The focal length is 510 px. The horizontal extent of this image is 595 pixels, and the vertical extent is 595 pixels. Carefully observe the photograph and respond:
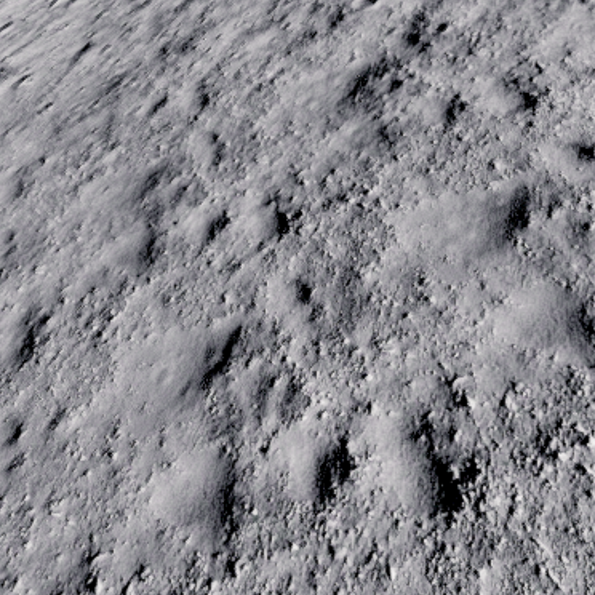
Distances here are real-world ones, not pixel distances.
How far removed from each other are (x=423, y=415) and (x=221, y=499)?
2.24 metres

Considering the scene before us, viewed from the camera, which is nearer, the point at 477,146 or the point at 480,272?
the point at 480,272

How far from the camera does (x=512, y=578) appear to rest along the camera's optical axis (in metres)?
4.46

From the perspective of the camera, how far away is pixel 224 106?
9733 mm

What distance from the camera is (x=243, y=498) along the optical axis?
5247 millimetres

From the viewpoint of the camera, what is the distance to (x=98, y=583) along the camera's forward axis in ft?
16.5

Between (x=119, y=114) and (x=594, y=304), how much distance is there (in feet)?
30.6

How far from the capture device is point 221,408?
19.4 ft

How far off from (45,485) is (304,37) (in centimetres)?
947

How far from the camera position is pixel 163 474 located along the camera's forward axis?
556 cm

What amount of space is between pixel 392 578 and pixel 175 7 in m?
13.8

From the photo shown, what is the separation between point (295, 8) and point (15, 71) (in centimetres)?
787

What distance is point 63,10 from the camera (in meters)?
14.9

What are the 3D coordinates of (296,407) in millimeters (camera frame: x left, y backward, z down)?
(36, -5735, 1199)

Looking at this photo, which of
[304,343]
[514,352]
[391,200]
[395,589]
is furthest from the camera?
[391,200]

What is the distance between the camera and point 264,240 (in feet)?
24.3

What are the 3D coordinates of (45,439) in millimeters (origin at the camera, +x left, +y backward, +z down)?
(3155, -6185, 1750)

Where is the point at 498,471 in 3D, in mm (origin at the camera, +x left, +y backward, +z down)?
(-1818, -4956, 1583)

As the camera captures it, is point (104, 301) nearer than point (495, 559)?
No

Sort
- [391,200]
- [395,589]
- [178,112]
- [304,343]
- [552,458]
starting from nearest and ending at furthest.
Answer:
1. [395,589]
2. [552,458]
3. [304,343]
4. [391,200]
5. [178,112]

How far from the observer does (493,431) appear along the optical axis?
17.0 feet

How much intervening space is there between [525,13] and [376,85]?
2.89m

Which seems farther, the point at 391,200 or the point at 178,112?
the point at 178,112
